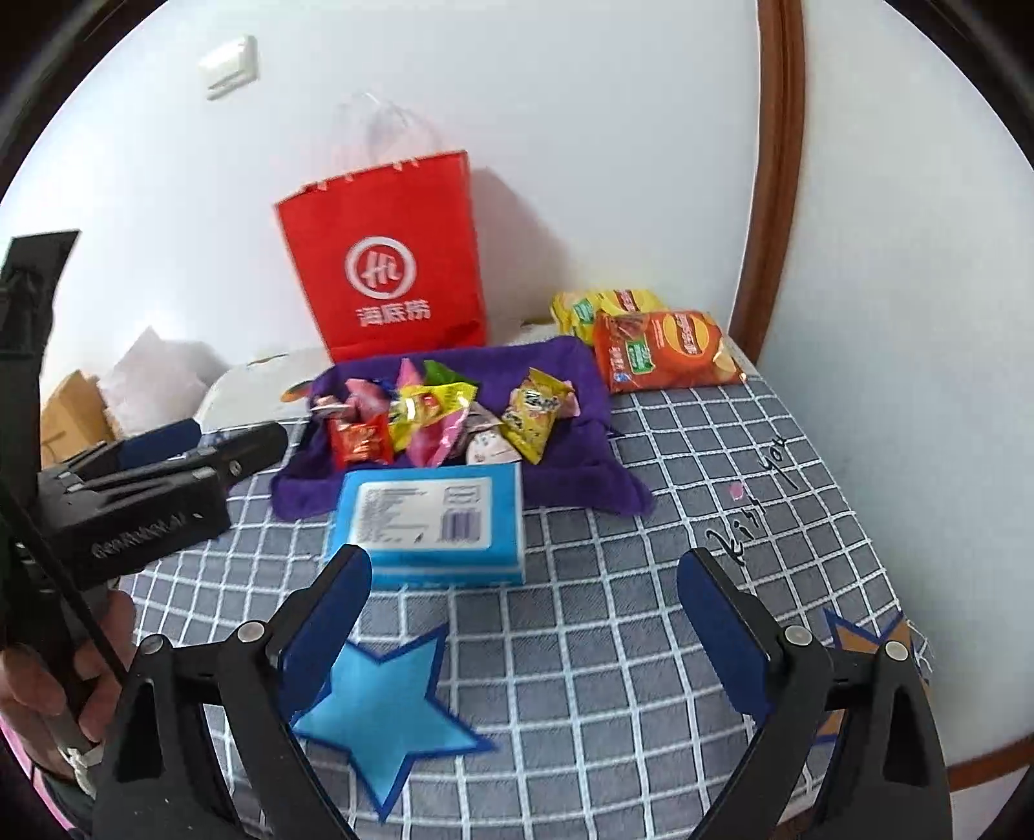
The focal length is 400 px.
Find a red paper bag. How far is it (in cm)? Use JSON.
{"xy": [388, 271], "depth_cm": 42.6}
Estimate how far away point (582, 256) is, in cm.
56.5
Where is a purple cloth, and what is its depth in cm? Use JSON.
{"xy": [581, 453], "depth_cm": 38.7}
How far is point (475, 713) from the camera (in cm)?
23.8
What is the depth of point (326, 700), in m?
0.239
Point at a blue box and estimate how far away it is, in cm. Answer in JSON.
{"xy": [427, 516], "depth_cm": 30.0}
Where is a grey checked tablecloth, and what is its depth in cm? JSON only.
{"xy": [614, 614], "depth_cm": 29.2}
